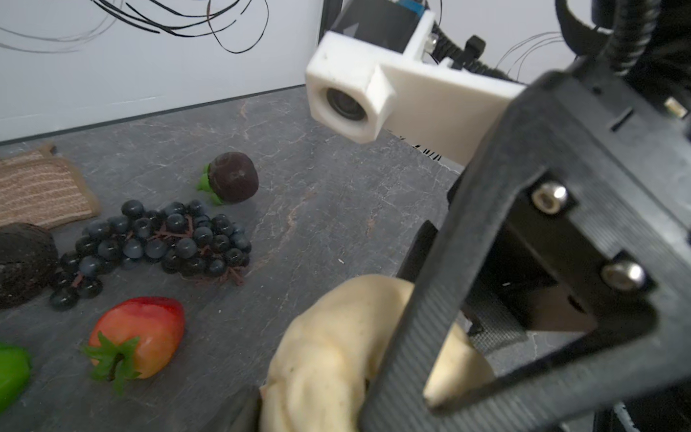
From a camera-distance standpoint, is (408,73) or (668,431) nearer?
(408,73)

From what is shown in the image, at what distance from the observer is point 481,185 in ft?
0.225

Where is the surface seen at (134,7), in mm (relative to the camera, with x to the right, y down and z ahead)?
(-298, -280, 506)

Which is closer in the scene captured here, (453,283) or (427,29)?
(453,283)

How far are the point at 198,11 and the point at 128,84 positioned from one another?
0.156 meters

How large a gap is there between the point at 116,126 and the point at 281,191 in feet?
0.843

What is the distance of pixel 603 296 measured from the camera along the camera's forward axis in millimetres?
68

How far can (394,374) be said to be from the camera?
68 millimetres

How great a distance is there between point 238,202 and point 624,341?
425mm

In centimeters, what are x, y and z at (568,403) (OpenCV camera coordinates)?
(4.5, 3.5, 6.1)

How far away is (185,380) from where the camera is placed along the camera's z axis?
0.293 metres

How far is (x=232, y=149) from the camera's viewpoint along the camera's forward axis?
536 millimetres

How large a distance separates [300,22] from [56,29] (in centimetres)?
40.5

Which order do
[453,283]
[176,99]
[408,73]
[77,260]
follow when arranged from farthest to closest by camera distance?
[176,99] → [77,260] → [408,73] → [453,283]

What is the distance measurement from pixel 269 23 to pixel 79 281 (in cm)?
54.0

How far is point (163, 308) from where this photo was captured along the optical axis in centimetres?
28.8

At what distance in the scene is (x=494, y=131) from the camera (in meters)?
0.071

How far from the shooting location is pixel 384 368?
6.9 cm

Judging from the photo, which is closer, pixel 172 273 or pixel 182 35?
pixel 172 273

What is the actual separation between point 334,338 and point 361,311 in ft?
0.036

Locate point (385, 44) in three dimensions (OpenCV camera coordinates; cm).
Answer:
(1.6, -5.9, 12.0)

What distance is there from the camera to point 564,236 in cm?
6.8

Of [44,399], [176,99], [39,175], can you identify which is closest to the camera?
[44,399]
